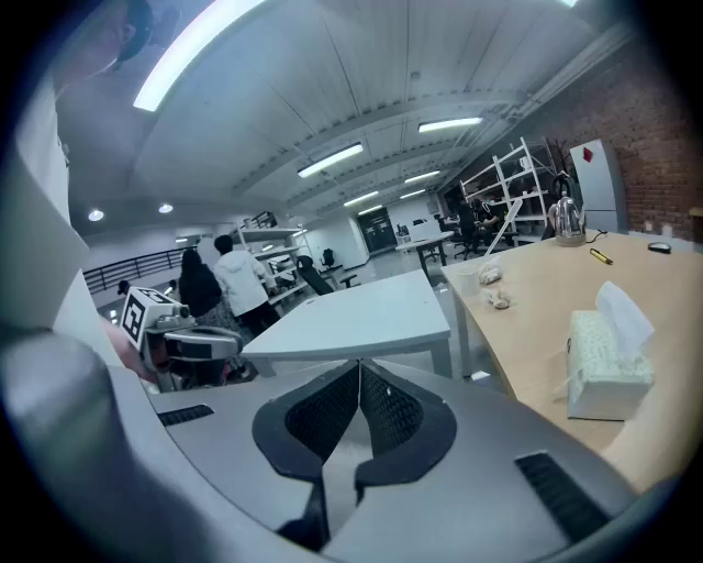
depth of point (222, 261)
approximately 1545 mm
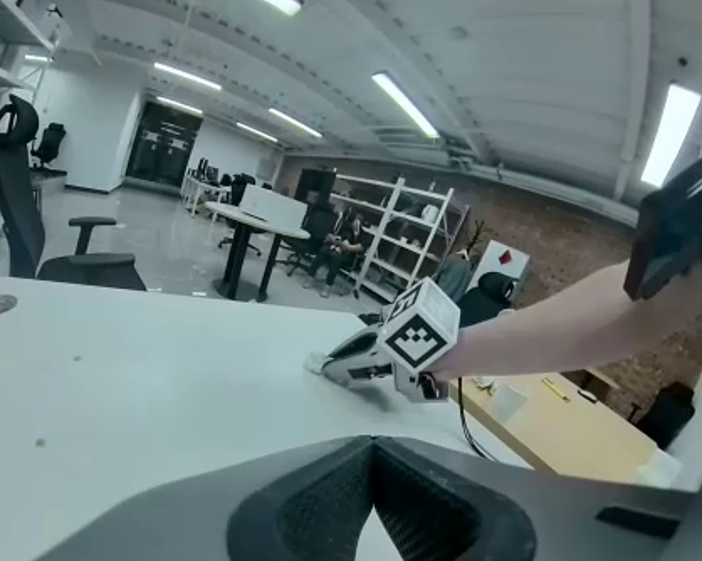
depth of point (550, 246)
approximately 2874 mm
